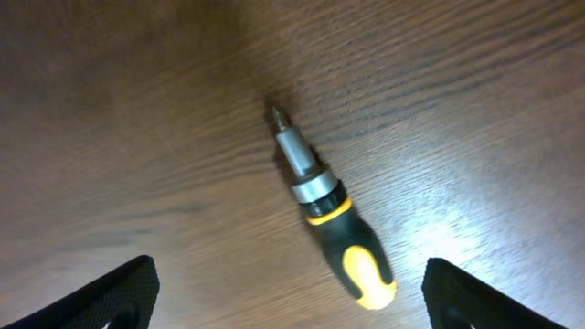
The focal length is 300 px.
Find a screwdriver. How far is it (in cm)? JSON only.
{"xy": [350, 243], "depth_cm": 14.9}
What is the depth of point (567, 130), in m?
0.160
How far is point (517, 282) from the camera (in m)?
0.190
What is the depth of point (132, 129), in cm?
15.4
